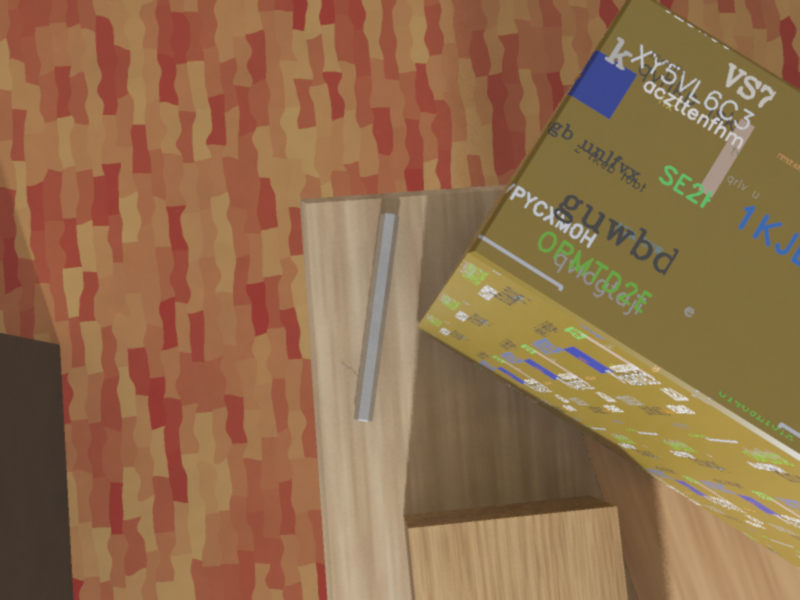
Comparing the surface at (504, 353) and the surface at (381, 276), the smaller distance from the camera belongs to the surface at (504, 353).
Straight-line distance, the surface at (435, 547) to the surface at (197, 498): 86.2 cm.
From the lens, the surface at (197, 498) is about 119.3 cm away.
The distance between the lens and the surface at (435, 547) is 36.4 cm.
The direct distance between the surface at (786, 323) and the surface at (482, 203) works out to 21.5 cm.
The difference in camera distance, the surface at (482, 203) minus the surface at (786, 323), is 20.9 cm.
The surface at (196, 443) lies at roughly 119.7 cm from the camera.
